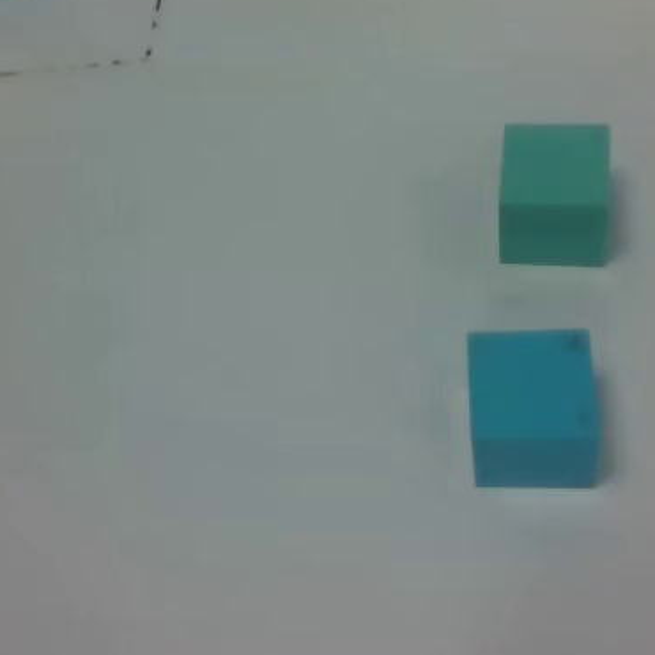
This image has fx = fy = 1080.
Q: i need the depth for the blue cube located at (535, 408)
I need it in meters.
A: Approx. 0.350 meters
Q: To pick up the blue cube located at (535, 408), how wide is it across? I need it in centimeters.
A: Approx. 4.1 centimeters
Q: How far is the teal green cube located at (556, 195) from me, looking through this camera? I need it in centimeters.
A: Approx. 39.4 centimeters
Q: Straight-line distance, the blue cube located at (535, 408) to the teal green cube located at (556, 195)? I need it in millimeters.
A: Approx. 85 millimeters
